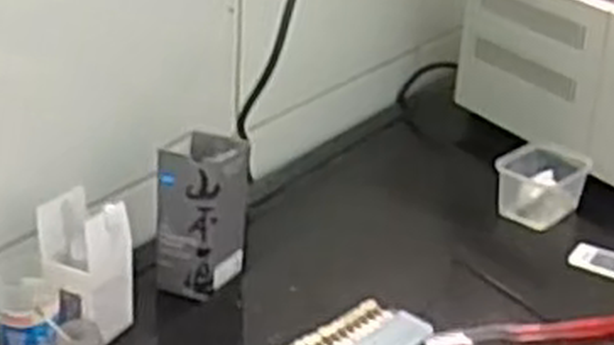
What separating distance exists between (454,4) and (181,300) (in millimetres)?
636

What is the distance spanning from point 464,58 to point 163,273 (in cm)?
52.1

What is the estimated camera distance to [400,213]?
3.953 ft

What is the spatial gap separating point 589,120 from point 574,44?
88mm

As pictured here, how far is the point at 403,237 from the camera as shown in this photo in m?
1.197

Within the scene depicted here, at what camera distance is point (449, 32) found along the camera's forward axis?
4.375ft

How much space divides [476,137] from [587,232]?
0.305m

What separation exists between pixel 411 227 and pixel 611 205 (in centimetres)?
26.5

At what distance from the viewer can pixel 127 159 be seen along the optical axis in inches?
39.94

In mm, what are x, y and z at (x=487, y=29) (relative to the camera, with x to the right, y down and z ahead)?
(223, -177, 1181)

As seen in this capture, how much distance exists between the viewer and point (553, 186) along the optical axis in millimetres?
1068

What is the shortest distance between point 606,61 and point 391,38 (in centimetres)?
36.0

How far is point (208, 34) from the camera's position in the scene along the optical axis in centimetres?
99.6

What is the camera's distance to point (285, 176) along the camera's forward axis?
3.710 ft

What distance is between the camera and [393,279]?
117.9 centimetres

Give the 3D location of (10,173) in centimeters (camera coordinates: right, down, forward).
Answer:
(-27.9, -0.1, 99.3)

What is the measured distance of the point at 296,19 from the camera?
1.218 metres

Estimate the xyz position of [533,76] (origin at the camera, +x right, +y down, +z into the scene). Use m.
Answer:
(0.269, -0.113, 1.133)
